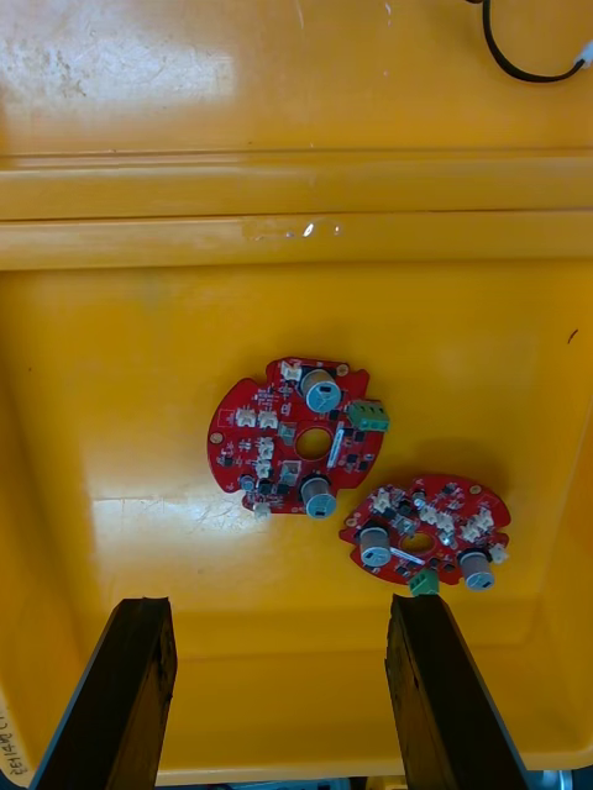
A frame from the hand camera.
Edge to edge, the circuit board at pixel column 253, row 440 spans 4 in.
